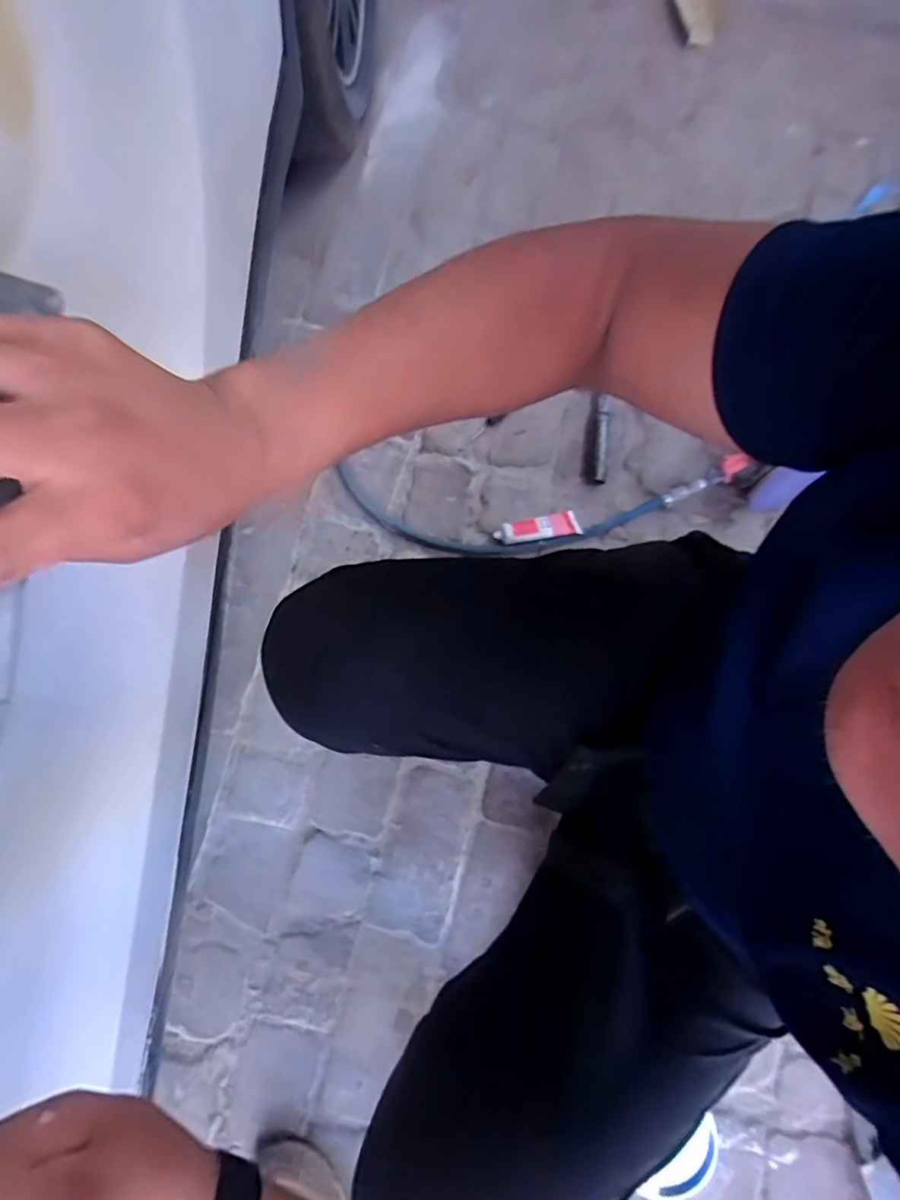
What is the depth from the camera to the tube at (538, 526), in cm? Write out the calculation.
Edge pixels: (492, 537), (578, 522)
Real span across the line of sight: about 14.4 cm
Apparent span = sqrt((578 - 492)^2 + (537 - 522)^2) = 87 px
Focal length: about 580 px
Depth = focal length * real span / apparent span = 580 * 14.4 / 87 = 96.0 cm
